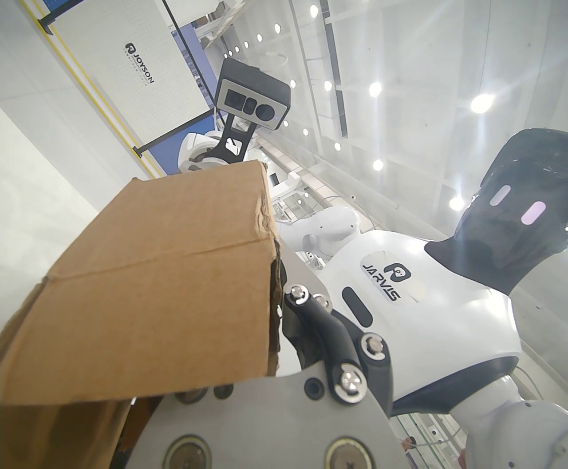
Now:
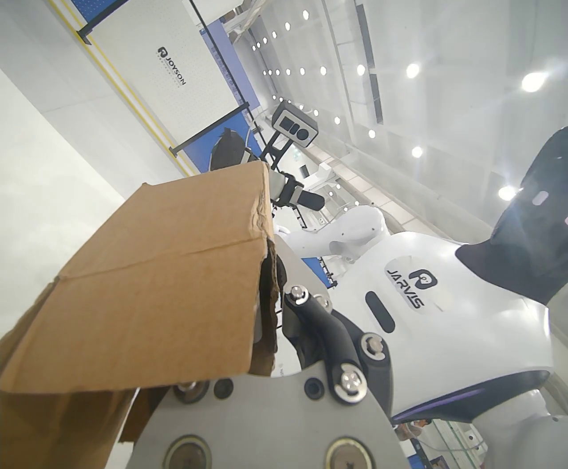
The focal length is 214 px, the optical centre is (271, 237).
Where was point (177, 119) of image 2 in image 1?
[143, 118]
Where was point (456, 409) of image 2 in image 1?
[434, 400]
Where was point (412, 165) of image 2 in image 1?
[373, 177]
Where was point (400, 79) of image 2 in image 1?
[363, 96]
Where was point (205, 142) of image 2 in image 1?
[172, 143]
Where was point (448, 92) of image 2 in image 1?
[406, 111]
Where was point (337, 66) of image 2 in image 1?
[306, 80]
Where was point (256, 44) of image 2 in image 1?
[228, 52]
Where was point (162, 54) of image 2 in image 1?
[130, 50]
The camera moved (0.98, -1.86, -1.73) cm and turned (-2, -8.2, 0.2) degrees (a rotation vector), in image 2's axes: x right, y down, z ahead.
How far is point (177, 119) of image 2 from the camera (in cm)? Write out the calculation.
Match in image 1: (143, 118)
Lens distortion: small
With the camera's turn undone = (143, 118) rotated by (2, 8.2, -0.2) degrees = (179, 117)
Disparity in x = 179 − 177 = 2 px, too small to triangulate
Depth ≈ 252.9 cm
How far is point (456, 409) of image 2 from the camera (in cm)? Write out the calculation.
Match in image 1: (434, 400)
Lens distortion: too large to triangulate
Depth ≈ 25.0 cm
